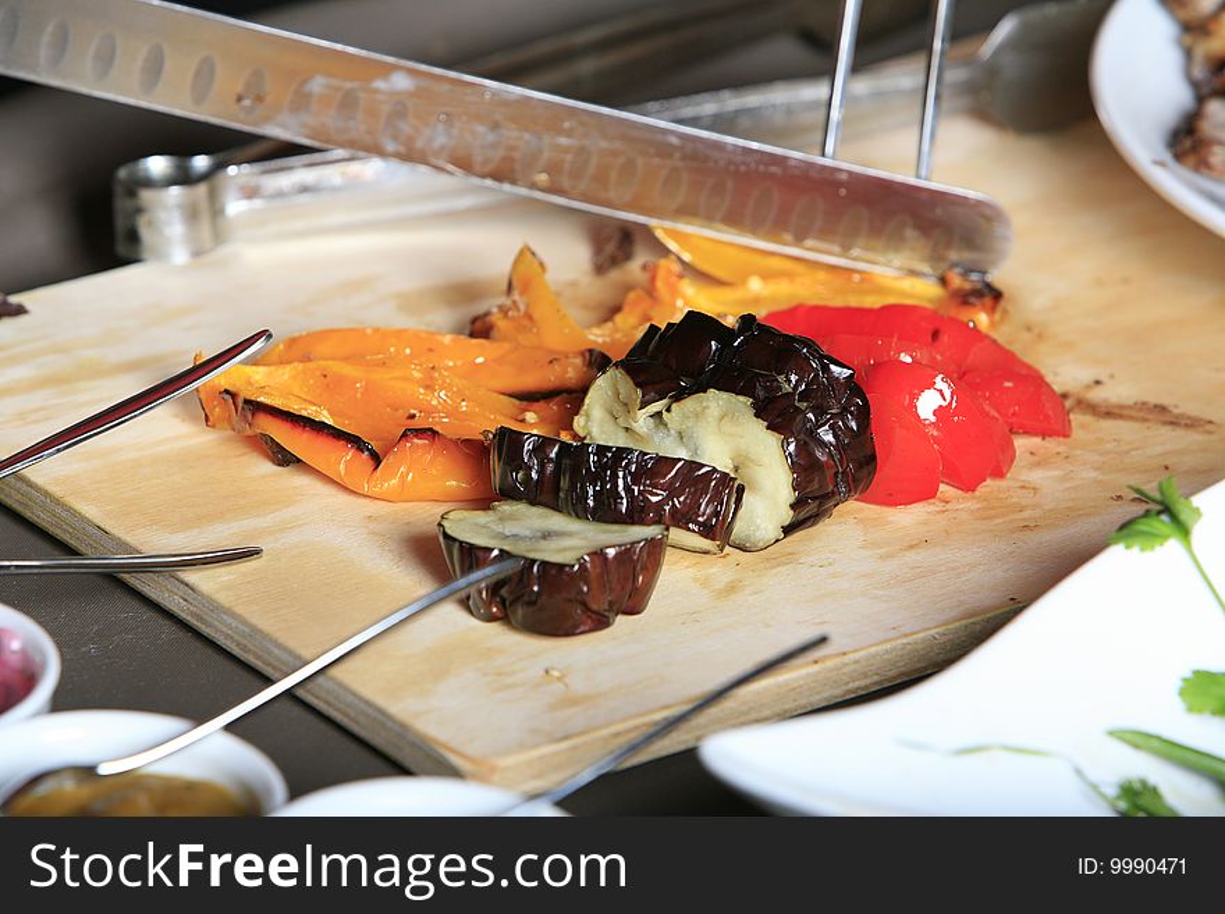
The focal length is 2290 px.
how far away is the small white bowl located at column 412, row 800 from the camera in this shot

50 centimeters.

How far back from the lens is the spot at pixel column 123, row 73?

74 centimeters.

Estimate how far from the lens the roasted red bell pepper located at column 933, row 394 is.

67 centimeters.

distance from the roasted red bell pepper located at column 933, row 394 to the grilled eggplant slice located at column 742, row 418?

7 centimeters.

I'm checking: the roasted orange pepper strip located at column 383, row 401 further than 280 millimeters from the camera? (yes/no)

Yes.

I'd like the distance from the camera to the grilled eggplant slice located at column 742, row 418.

62 centimeters.

